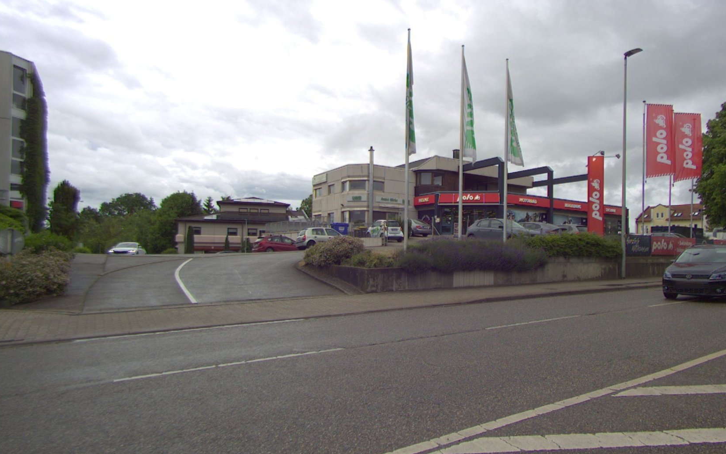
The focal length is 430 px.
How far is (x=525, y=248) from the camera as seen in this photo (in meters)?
16.6

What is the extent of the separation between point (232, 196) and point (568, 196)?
54813 millimetres

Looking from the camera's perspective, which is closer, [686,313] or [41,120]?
[686,313]

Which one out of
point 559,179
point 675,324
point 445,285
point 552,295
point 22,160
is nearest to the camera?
point 675,324

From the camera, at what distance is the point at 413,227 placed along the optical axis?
35887 millimetres

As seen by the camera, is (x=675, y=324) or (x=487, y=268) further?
(x=487, y=268)

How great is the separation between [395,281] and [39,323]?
8846 mm

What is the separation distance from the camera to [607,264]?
64.4 ft

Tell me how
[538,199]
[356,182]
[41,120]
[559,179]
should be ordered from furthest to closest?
[559,179] > [356,182] > [538,199] > [41,120]

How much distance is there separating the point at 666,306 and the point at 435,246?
6688mm

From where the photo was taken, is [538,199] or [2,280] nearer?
[2,280]

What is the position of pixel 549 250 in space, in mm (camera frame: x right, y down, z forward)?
(7682, 916, 17421)

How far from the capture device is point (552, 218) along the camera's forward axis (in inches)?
1734

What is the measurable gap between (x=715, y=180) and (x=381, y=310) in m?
47.7

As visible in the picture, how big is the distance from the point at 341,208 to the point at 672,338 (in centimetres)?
4107

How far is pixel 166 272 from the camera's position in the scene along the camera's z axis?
1443cm

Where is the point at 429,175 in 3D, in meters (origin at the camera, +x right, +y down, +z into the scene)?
(6.65, -4.95, 43.14)

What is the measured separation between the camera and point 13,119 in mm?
29849

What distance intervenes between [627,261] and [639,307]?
1248cm

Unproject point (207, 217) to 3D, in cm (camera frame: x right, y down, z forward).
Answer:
(-2420, -141, 6914)

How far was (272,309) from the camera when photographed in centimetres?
998

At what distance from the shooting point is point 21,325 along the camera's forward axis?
320 inches

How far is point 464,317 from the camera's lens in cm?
881
